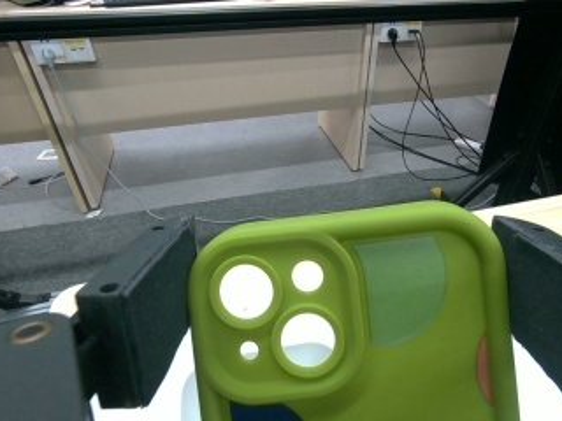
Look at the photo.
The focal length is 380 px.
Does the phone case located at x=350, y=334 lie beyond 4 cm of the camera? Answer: Yes.
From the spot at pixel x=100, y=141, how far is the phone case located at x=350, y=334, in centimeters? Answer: 205 cm.
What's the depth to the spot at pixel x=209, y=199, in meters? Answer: 1.71 m.
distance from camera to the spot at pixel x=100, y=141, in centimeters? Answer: 190 cm.
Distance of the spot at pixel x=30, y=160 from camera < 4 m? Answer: Yes.
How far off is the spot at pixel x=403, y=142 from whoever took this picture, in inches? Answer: 79 in.
